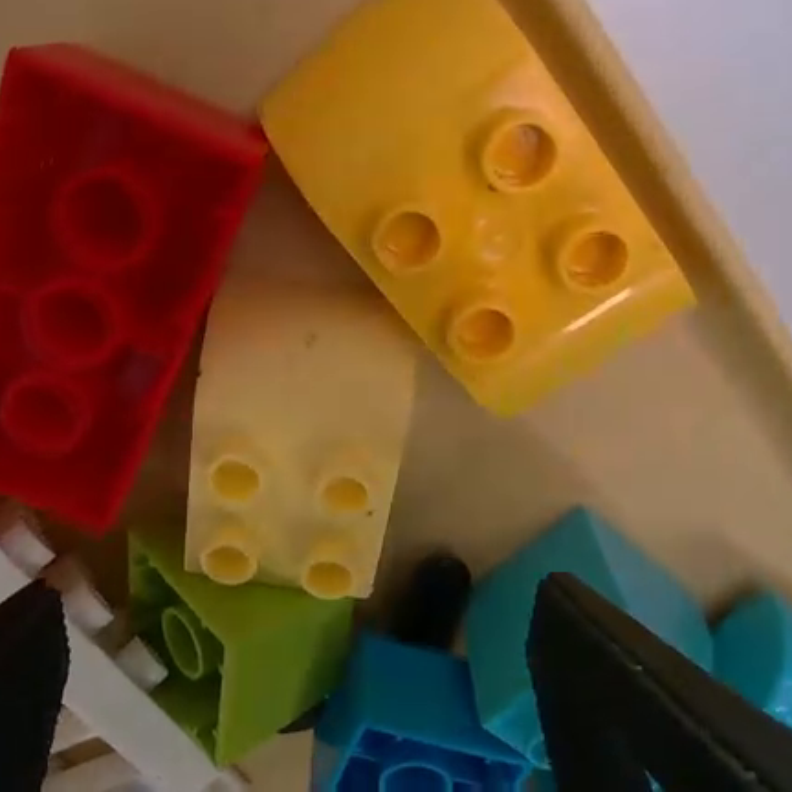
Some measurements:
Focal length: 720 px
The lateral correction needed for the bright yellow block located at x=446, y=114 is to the right.
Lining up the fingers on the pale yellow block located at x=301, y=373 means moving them 0.000 m right and 0.023 m up.
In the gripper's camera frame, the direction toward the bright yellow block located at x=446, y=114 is up.
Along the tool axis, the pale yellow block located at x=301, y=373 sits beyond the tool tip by 0.026 m.
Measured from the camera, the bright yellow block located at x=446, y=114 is 0.086 m away.
